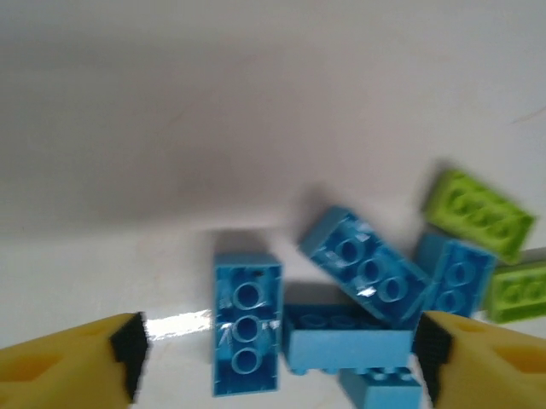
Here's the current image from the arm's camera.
**Question:** Measuring sideways from the lime green brick near (463,206), which edge of the frame, left or right, could a ruler reach in the shortest distance?
**Answer:** right

**Question:** If this photo were mirrored horizontally, which would appear on the right, the lime green brick near (463,206) or the light-blue rectangular plastic lego brick near (247,285)?
**Answer:** the light-blue rectangular plastic lego brick

